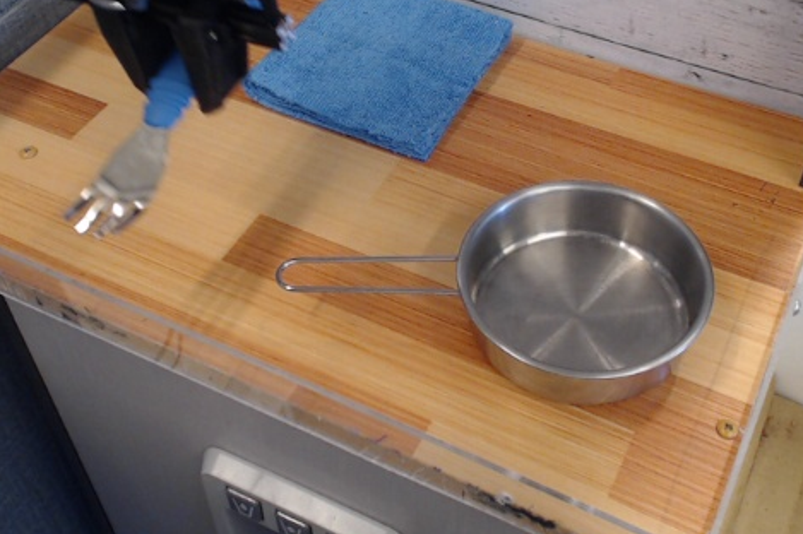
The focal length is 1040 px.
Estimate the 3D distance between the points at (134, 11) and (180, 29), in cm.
3.0
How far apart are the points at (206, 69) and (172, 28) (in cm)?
4.3
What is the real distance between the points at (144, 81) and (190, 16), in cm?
5.2
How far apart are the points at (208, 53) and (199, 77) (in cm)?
1.7
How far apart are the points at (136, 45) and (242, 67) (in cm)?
4.3
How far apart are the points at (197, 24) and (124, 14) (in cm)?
3.6
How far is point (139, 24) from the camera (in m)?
0.409
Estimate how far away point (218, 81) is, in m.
0.403
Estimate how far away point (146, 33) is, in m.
0.417
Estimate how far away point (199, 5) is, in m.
0.386
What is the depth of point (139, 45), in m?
0.412
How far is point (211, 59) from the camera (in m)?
0.392
